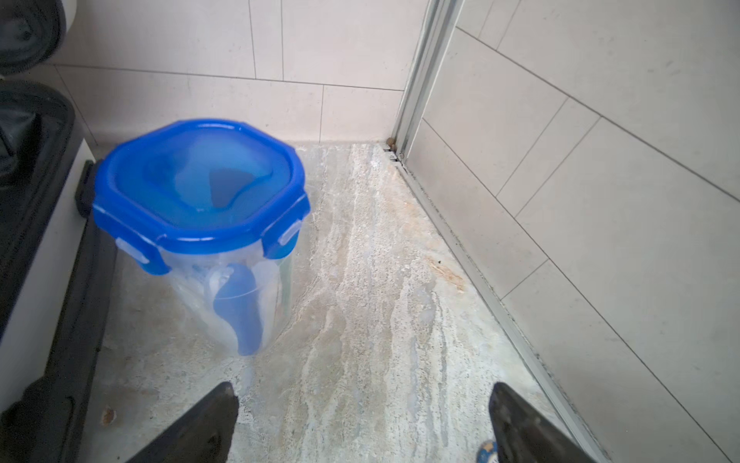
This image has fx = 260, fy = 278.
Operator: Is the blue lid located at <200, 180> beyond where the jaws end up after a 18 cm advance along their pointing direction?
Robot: No.
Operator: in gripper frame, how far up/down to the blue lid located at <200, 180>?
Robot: Shift 5.7 cm up.
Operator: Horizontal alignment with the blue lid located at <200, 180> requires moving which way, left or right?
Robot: Left, as far as I can tell.
